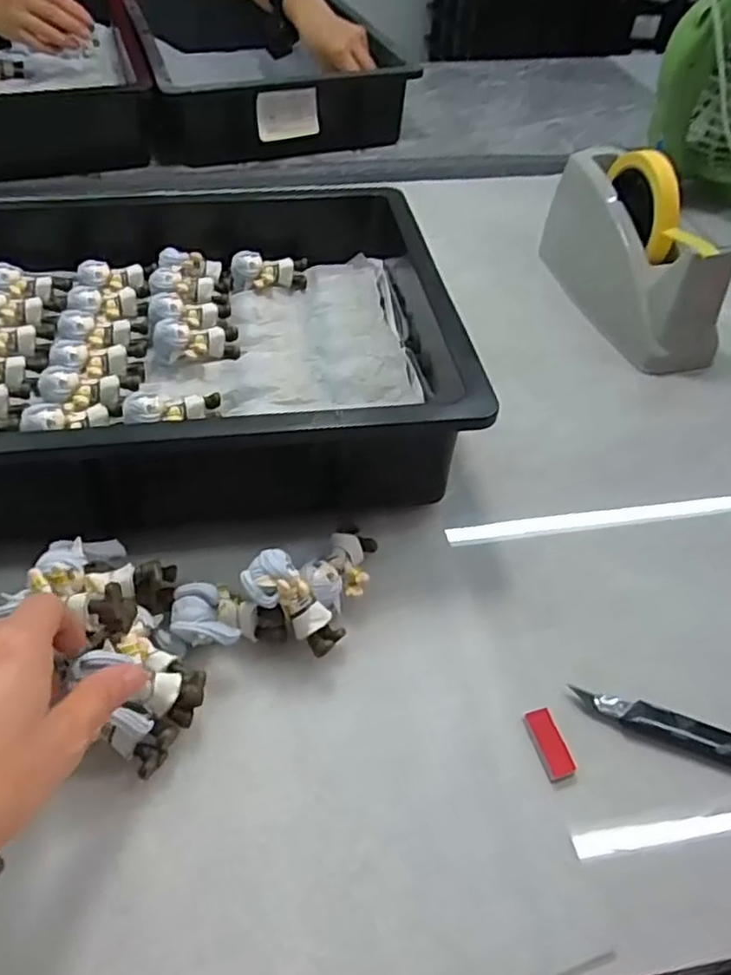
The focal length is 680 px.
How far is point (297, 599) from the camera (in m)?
0.349
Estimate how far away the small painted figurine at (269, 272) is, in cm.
57.9
